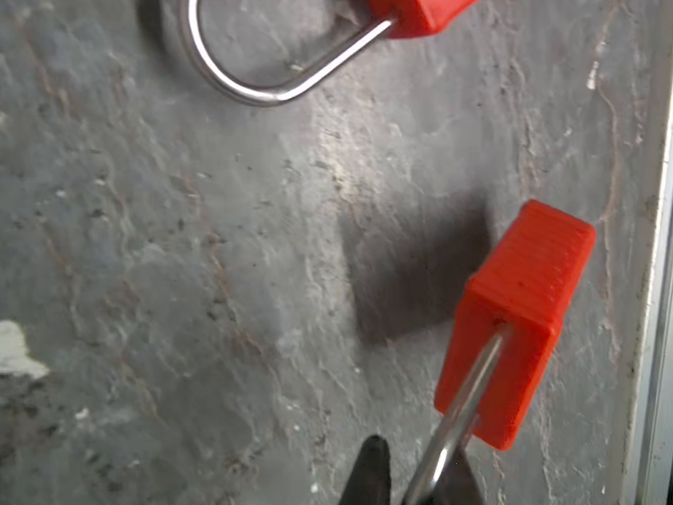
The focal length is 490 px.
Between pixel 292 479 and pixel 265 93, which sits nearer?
pixel 265 93

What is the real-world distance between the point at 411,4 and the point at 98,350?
0.090m

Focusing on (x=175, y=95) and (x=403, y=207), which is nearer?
(x=175, y=95)

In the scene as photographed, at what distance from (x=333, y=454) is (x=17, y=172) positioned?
95 millimetres

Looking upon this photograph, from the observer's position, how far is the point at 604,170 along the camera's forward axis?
0.527 ft

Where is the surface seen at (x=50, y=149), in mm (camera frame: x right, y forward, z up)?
(-49, 94, 18)

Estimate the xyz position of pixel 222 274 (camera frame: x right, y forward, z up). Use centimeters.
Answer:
(-2.4, 11.3, -0.4)

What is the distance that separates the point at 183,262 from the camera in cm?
10.9

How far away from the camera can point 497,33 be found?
12.6 centimetres

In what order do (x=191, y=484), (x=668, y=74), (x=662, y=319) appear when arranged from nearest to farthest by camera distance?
(x=191, y=484), (x=668, y=74), (x=662, y=319)

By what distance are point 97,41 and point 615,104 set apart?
0.502ft

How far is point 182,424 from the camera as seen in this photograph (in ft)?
0.392

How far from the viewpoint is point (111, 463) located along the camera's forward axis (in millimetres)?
115

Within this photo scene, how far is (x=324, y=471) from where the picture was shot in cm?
14.0

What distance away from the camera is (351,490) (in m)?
0.083

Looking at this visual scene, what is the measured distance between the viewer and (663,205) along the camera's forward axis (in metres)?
0.182

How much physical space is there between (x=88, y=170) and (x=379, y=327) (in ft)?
0.249

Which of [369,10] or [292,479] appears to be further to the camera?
[292,479]

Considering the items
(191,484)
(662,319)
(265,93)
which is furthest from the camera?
(662,319)

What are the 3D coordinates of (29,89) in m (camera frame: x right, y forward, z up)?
(-0.051, 0.090, 0.027)

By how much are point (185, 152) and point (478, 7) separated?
81 millimetres

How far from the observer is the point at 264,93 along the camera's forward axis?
0.098 meters

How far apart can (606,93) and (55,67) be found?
15.4cm
